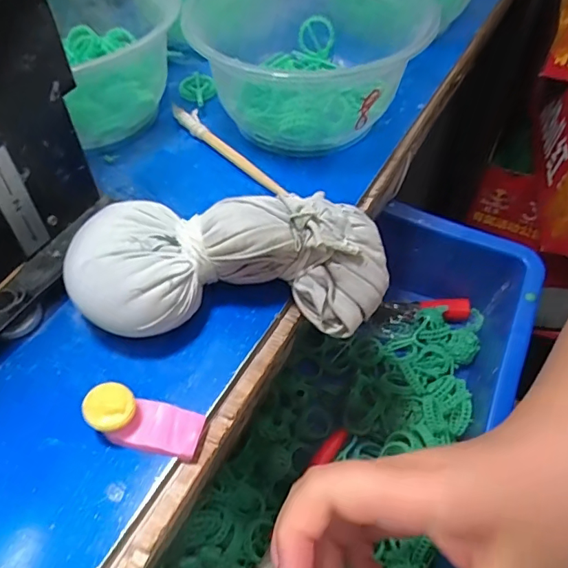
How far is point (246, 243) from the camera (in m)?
0.196
